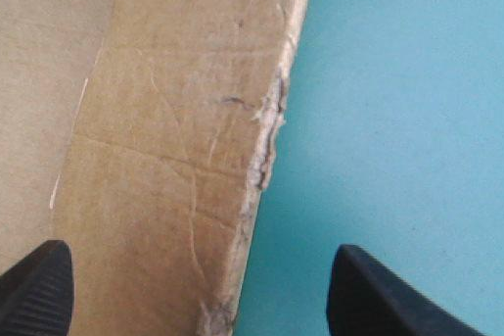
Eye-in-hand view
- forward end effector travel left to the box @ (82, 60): 5.6 inches.
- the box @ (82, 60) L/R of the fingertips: Left.
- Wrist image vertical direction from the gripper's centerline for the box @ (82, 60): Up.
